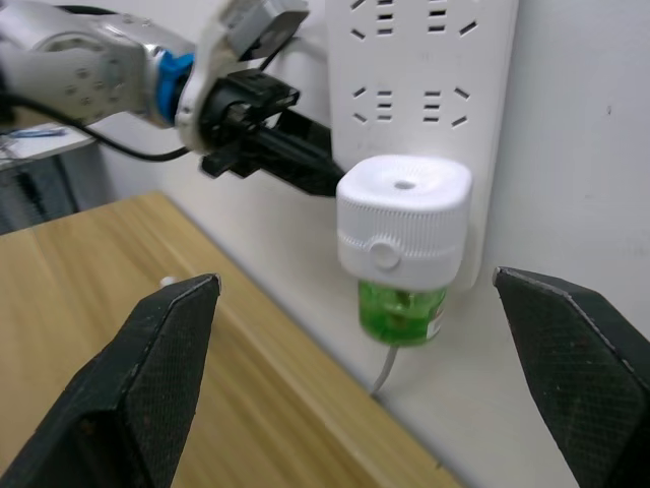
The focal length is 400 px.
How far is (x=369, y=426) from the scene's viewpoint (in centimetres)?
38.0

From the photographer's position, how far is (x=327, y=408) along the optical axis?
1.284 feet

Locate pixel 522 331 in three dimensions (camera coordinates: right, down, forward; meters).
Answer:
(0.045, 0.021, 0.091)

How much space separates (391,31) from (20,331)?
497mm

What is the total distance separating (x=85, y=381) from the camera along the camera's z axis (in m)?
0.060

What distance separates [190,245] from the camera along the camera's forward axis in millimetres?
579

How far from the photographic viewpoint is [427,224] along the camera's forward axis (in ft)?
0.530

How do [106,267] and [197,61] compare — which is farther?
[106,267]

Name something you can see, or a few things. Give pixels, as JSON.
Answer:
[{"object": "green translucent bottle", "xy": [400, 310]}]

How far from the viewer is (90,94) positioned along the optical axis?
0.233 meters

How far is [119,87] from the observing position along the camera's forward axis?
24.5 centimetres

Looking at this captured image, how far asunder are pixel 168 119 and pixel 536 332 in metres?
0.253

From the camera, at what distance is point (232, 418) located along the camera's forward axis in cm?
37.7

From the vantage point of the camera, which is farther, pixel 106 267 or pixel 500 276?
pixel 106 267

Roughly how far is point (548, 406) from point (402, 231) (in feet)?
0.305

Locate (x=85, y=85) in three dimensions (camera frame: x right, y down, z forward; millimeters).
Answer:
(-140, -91, 229)

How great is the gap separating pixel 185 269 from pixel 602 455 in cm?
52.7
